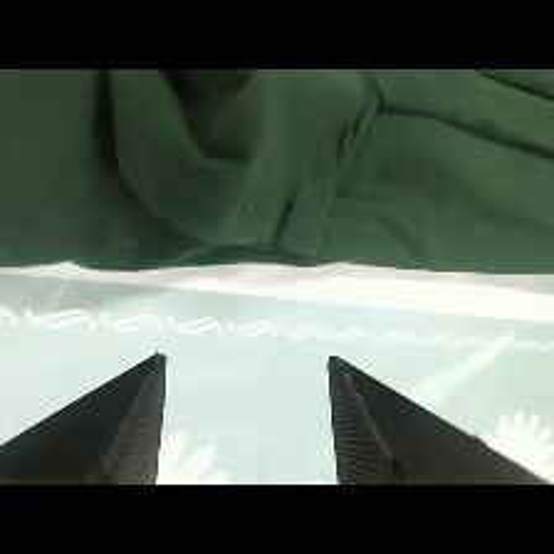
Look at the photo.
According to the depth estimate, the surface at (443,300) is 0.401 metres from the camera.
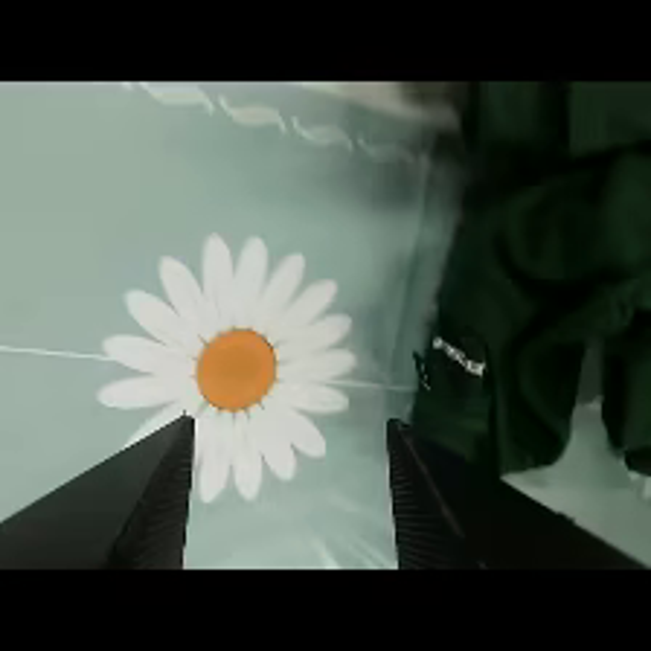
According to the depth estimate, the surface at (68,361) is 0.280 metres from the camera.
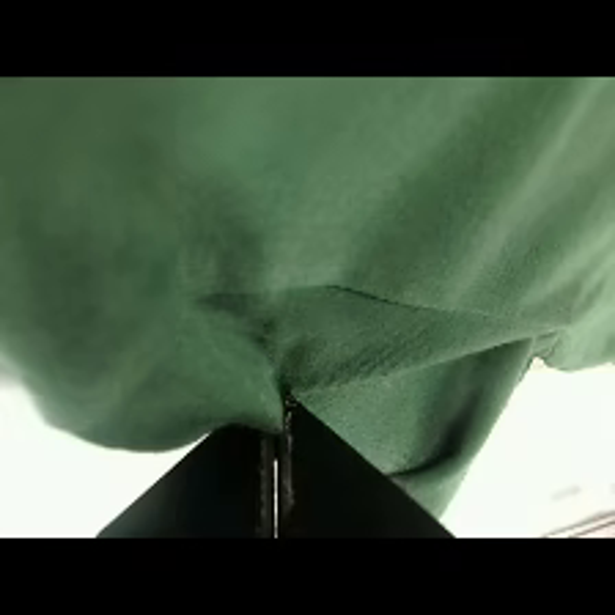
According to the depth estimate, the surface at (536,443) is 0.332 metres from the camera.
